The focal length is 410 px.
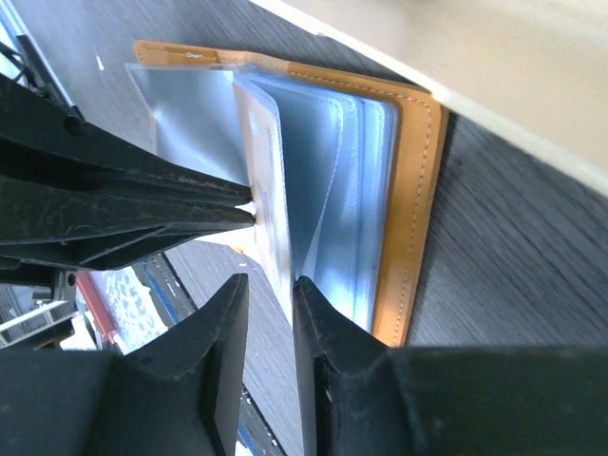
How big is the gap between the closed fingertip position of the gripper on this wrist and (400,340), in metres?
0.052

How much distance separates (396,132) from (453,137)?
0.049ft

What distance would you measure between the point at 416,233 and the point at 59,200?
0.117 m

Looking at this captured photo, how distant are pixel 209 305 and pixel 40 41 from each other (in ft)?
1.431

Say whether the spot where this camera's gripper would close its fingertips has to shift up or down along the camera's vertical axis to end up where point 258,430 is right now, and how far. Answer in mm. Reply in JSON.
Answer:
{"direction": "down", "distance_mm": 145}

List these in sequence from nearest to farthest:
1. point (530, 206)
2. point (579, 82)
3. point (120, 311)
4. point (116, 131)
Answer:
point (579, 82)
point (530, 206)
point (116, 131)
point (120, 311)

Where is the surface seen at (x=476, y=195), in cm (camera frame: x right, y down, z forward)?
(4.5, -0.9, 11.1)

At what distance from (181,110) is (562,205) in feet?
0.497

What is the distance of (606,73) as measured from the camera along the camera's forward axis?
2.70 inches

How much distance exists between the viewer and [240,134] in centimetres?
17.4

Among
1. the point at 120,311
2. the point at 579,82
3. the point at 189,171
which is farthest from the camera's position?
the point at 120,311

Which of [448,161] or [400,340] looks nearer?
[448,161]

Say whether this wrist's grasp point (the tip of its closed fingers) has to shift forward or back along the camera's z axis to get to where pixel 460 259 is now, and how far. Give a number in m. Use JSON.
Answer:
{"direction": "back", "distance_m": 0.026}

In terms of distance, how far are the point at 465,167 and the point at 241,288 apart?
7.1 cm

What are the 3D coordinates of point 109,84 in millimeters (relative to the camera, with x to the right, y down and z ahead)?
(-141, -105, 289)

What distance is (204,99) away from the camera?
0.569ft

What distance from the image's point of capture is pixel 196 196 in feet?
0.569

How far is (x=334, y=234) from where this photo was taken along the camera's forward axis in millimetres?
144

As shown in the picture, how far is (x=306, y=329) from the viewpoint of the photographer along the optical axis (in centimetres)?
9.4

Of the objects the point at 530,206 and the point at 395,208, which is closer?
the point at 530,206

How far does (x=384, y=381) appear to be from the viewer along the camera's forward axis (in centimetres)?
3.8

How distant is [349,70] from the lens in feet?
0.415

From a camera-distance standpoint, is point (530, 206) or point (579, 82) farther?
point (530, 206)

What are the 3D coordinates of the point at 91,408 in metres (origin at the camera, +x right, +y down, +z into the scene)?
(-0.017, 0.014, 0.031)

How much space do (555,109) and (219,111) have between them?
14.0 cm

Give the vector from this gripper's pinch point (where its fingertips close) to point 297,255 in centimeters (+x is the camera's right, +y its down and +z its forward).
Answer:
(1.1, -0.9, 1.2)

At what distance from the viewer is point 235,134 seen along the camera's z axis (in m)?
0.176
